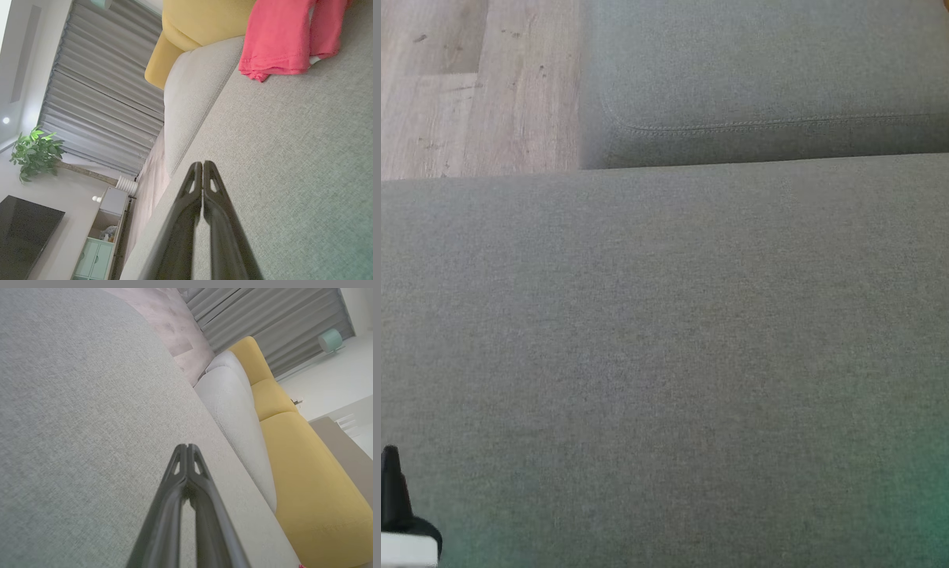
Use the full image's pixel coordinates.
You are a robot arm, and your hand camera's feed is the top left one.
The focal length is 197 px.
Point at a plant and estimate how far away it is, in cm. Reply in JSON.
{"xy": [37, 153], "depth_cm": 276.6}
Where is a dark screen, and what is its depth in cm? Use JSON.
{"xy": [1, 236], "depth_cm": 195.7}
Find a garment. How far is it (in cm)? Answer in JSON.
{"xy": [288, 33], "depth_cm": 19.1}
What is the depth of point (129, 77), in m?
3.393
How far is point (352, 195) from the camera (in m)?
0.128
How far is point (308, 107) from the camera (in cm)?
18.0
